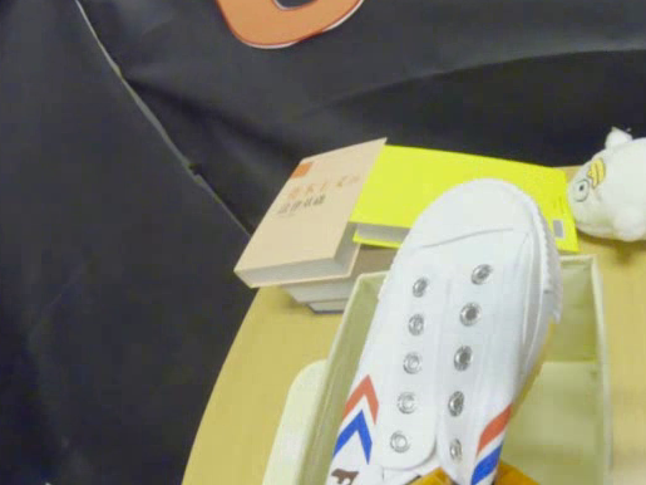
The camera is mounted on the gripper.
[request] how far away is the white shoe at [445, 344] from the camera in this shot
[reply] 14 centimetres
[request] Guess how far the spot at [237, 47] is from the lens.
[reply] 65 centimetres
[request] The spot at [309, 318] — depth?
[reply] 57 centimetres
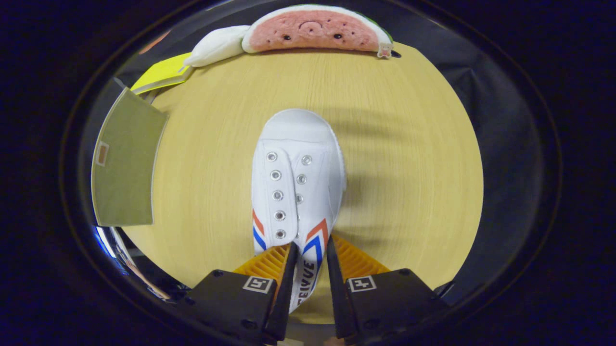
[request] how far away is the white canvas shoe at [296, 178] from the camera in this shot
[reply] 12 centimetres
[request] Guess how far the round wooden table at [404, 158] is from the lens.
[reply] 16 centimetres
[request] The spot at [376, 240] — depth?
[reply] 15 centimetres
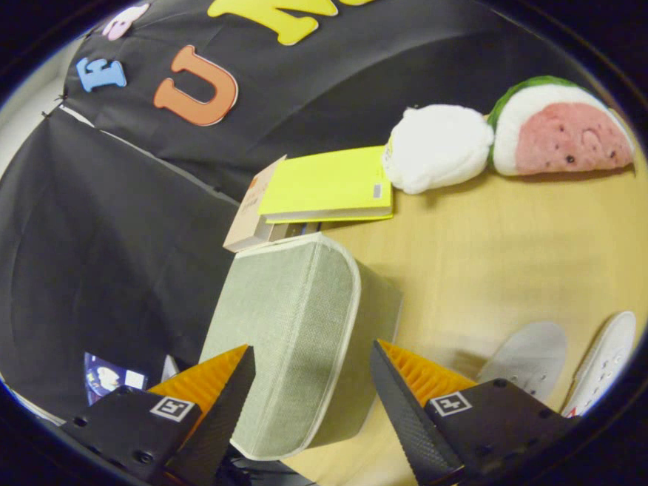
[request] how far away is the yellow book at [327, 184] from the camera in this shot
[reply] 43 centimetres
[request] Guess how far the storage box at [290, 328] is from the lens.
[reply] 18 centimetres
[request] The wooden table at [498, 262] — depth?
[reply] 23 centimetres
